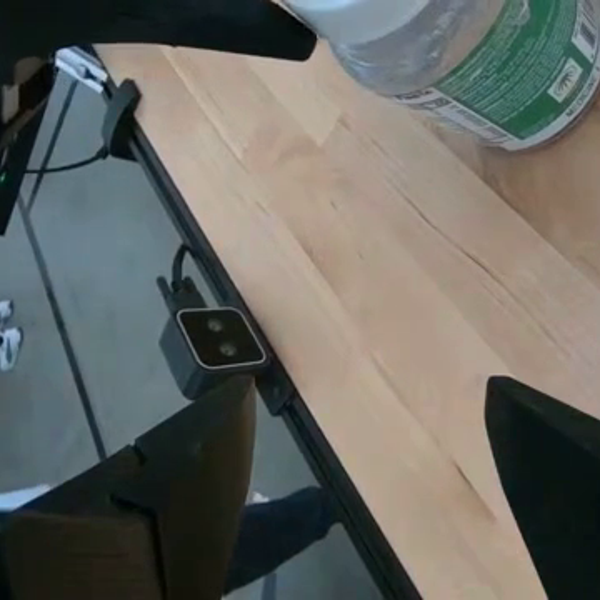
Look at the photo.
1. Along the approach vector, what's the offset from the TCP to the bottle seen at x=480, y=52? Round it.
7 centimetres
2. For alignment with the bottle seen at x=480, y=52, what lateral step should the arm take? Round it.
3 centimetres right
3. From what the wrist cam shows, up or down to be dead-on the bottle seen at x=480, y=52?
Up
